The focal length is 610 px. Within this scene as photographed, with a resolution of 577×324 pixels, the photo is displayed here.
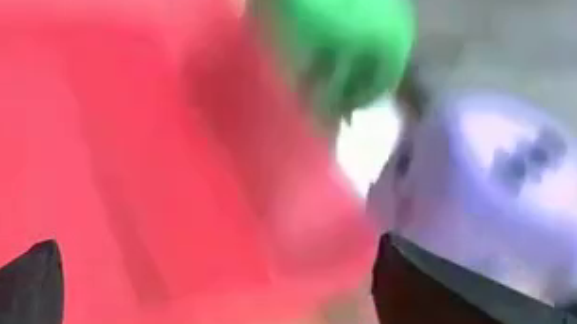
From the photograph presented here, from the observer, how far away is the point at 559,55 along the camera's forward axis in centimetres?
271.8

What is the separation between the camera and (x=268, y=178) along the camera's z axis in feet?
1.024

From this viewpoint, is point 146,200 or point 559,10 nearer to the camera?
point 146,200

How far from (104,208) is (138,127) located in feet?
0.201

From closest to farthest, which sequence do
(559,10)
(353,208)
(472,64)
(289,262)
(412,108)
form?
(353,208) → (289,262) → (412,108) → (472,64) → (559,10)

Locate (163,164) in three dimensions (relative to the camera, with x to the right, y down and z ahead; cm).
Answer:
(-6.8, 0.2, 32.5)

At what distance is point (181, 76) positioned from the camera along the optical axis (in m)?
0.375

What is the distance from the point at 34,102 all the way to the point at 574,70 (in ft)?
8.838

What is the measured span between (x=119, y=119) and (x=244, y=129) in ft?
0.229

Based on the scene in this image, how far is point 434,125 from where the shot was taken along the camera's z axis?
326 mm

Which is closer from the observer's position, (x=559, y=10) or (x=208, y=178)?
(x=208, y=178)

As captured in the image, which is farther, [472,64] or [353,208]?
[472,64]

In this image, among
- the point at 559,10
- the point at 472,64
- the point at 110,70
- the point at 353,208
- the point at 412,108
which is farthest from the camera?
the point at 559,10

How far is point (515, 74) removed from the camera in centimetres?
245.6

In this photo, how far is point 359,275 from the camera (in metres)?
0.250

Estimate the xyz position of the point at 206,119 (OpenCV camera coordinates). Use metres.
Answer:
(-0.049, -0.025, 0.358)

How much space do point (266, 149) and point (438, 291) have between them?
0.222 metres

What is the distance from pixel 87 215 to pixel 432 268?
21.8 centimetres

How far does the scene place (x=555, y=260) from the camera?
0.298 meters

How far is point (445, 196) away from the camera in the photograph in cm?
29.3

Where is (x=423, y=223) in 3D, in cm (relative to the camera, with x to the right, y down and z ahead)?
(6.1, 2.9, 30.2)

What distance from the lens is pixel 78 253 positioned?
26.9 centimetres

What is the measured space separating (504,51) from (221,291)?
8.075 ft
